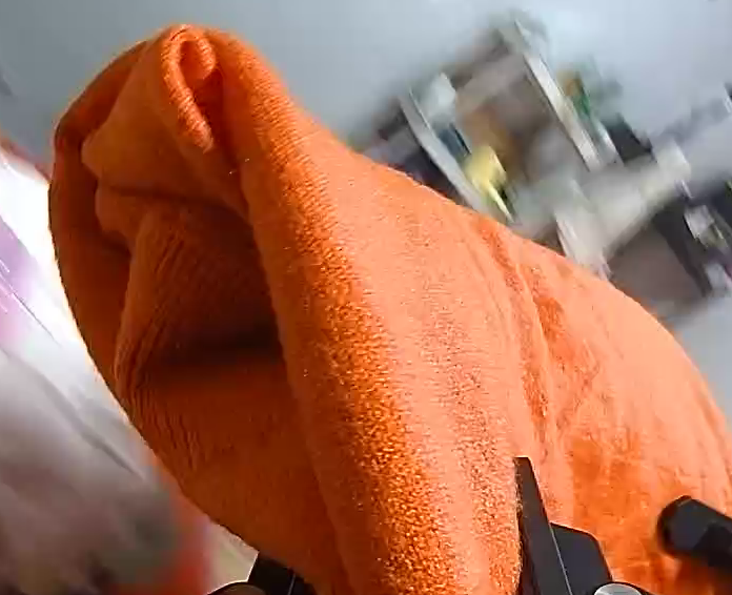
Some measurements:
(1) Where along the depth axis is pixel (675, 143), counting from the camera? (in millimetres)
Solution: The depth is 1500 millimetres.
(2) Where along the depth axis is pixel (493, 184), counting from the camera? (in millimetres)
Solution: The depth is 1313 millimetres.
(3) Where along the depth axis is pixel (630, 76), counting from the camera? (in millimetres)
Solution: The depth is 1349 millimetres.
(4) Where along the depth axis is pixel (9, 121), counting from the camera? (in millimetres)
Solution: The depth is 1119 millimetres.
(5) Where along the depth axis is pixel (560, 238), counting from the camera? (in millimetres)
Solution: The depth is 1213 millimetres.
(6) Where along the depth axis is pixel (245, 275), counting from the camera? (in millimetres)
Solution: The depth is 103 millimetres.
